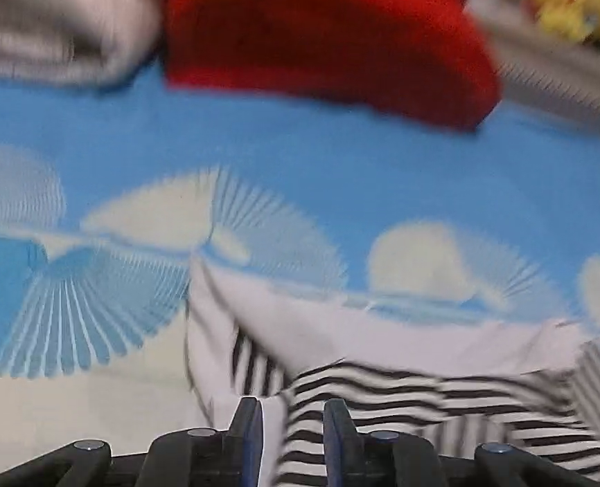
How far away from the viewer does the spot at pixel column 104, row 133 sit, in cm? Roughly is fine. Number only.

65

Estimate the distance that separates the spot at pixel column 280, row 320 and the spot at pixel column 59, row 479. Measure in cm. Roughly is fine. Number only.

38

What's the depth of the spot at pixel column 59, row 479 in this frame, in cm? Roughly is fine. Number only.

8

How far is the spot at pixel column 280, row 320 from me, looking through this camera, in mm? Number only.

458

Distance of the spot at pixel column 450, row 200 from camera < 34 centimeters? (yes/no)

no

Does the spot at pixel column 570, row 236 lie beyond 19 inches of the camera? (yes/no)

yes

